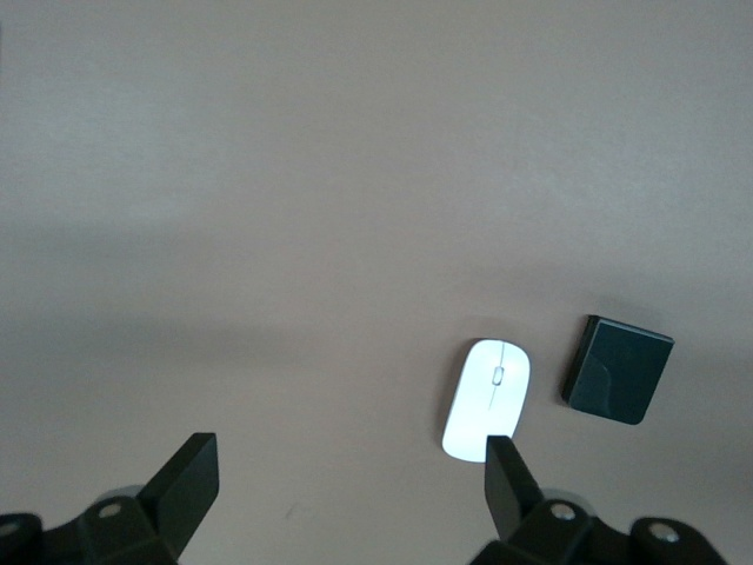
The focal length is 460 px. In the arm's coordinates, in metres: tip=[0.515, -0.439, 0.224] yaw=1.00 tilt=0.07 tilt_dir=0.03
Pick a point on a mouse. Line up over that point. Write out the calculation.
Mouse: at (487, 396)
Where the gripper would land: (358, 323)
Offset right in the image ≈ 0.105 m
Offset up in the image ≈ -0.061 m
Image right, in the arm's axes = (cos(yaw), sin(yaw)) = (cos(1.00), sin(1.00)) = (0.540, 0.841)
Image up, in the arm's axes = (-sin(yaw), cos(yaw)) = (-0.841, 0.540)
Move = offset right · image right + offset up · image up = 0.105 · (0.540, 0.841) + (-0.061) · (-0.841, 0.540) = (0.108, 0.055) m
Target = tip + move = (0.515, -0.439) + (0.108, 0.055) = (0.623, -0.384) m
Distance to move = √(0.108² + 0.055²) = 0.121 m
Lined up before the move (within 0.02 m)? 0.121 ≥ 0.02, so no
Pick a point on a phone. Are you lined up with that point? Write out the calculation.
Phone: at (618, 370)
Where the gripper would land: (358, 323)
Offset right in the image ≈ 0.222 m
Offset up in the image ≈ -0.046 m
Image right, in the arm's axes = (cos(yaw), sin(yaw)) = (cos(1.00), sin(1.00)) = (0.540, 0.841)
Image up, in the arm's axes = (-sin(yaw), cos(yaw)) = (-0.841, 0.540)
Move = offset right · image right + offset up · image up = 0.222 · (0.540, 0.841) + (-0.046) · (-0.841, 0.540) = (0.159, 0.162) m
Target = tip + move = (0.515, -0.439) + (0.159, 0.162) = (0.674, -0.277) m
Distance to move = √(0.159² + 0.162²) = 0.227 m
Lined up (within 0.02 m)? 0.227 ≥ 0.02, so no
